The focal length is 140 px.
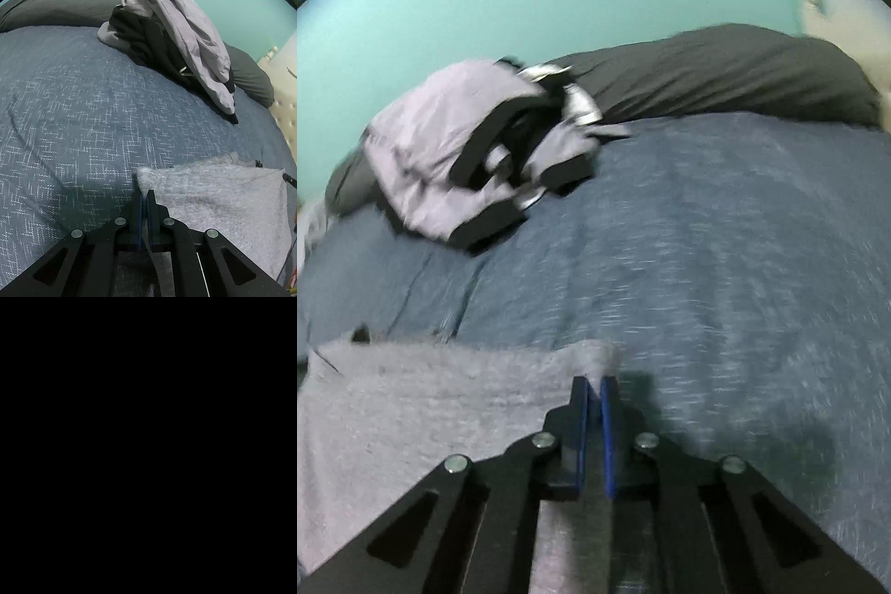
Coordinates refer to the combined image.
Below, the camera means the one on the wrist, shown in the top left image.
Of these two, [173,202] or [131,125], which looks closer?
[173,202]

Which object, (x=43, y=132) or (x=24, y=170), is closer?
(x=24, y=170)

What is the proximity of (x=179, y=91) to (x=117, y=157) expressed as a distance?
0.224m

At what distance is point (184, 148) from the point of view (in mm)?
197

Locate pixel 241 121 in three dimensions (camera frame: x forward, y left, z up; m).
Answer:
(0.404, -0.323, 0.097)

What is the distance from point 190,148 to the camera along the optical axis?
0.201 m

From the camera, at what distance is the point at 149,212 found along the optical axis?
0.085m

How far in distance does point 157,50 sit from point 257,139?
0.455 m

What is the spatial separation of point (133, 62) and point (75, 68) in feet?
0.443

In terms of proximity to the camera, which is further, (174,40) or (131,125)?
(174,40)

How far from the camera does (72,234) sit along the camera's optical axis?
5.7cm

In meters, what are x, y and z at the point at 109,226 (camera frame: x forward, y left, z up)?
(0.069, 0.022, -0.044)

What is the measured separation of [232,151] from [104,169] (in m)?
0.258

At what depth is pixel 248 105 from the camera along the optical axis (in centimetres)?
59.2

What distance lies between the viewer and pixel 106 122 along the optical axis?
16.0cm

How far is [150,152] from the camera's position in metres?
0.166

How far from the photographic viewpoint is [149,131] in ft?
0.600
